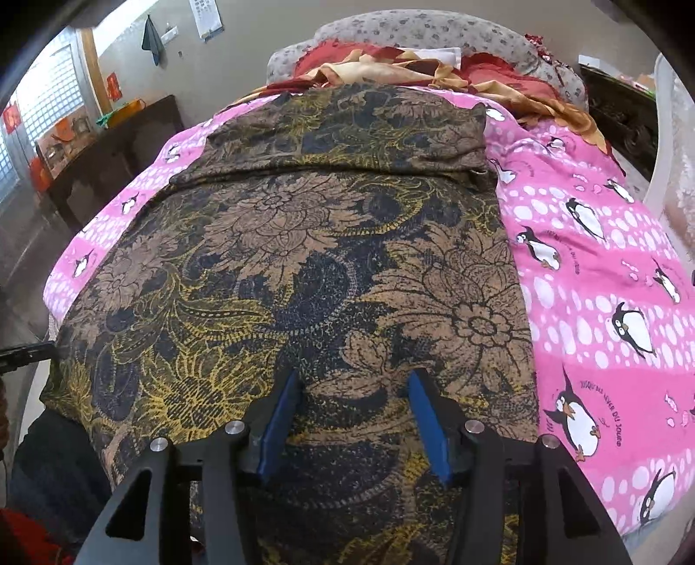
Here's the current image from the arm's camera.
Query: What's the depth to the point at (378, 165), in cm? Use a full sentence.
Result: The z-distance from the camera to the point at (378, 165) is 23 cm.
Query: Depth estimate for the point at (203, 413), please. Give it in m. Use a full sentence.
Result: From where the picture was taken, the point at (203, 413) is about 0.11 m away.
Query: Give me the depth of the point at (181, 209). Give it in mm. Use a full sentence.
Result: From the viewpoint of this photo, the point at (181, 209) is 262 mm away.
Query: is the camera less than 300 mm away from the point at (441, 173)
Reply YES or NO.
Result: YES
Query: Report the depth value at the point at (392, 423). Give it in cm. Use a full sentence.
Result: Relative to the camera, the point at (392, 423) sits at a depth of 10 cm.
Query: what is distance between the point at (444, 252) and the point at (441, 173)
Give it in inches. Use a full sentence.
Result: From the point at (444, 252) to the point at (441, 173) it is 4 in.
